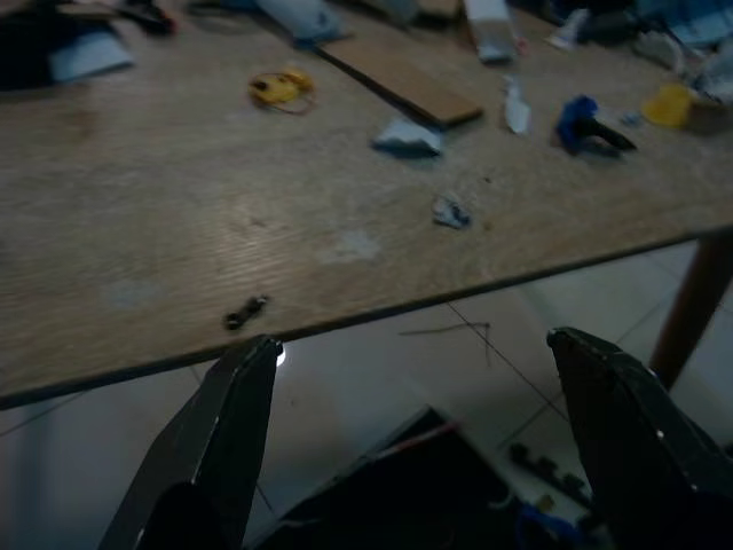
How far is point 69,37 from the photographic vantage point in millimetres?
363

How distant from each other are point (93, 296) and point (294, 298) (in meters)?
0.102

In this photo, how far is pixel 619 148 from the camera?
12.78 inches

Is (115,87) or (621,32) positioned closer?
(115,87)

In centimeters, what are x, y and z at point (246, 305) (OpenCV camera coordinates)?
(-6.2, 1.4, 23.6)

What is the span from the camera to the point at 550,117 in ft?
1.211

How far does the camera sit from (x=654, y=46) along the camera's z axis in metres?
0.426

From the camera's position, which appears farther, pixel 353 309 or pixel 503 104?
pixel 503 104

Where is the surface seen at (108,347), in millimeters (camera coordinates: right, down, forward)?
(-123, 33, 219)

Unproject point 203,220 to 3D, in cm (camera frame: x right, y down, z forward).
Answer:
(-9.9, -3.3, 27.5)

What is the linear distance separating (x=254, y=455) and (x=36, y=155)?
320mm

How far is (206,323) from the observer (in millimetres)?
229

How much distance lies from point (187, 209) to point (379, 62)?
8.53 inches

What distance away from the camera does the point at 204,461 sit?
69 mm

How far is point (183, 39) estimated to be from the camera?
0.433 m

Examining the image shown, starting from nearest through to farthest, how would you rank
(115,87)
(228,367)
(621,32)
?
1. (228,367)
2. (115,87)
3. (621,32)

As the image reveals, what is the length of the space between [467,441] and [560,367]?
90.9cm

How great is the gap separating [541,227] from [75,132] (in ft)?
1.058

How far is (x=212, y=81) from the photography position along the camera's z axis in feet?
1.260

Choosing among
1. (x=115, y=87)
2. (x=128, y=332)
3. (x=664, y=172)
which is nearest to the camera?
(x=128, y=332)

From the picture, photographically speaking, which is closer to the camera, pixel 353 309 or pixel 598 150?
pixel 353 309

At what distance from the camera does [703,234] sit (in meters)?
0.289

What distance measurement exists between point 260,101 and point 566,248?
0.827 feet
